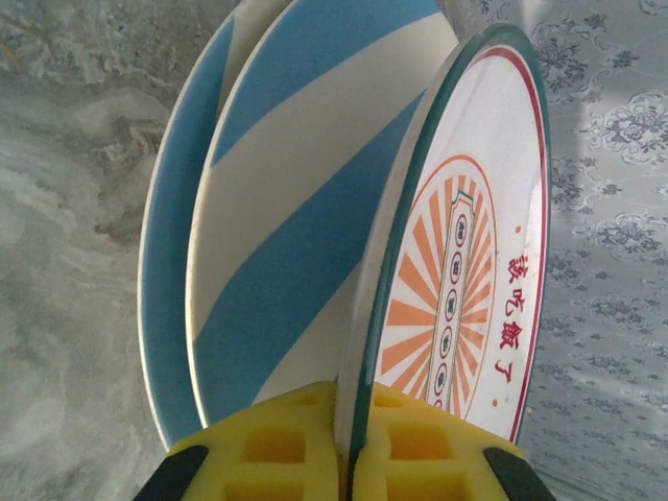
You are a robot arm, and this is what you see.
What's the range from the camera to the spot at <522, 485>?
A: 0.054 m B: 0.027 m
A

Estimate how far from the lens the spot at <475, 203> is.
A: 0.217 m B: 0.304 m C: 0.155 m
C

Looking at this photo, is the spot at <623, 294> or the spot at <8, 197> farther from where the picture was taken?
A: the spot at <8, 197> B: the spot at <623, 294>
B

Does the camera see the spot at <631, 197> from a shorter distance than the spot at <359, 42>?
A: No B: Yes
A

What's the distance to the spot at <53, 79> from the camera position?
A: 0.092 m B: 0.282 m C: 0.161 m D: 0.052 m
A

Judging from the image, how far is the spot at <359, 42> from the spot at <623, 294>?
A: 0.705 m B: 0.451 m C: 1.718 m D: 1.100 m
B

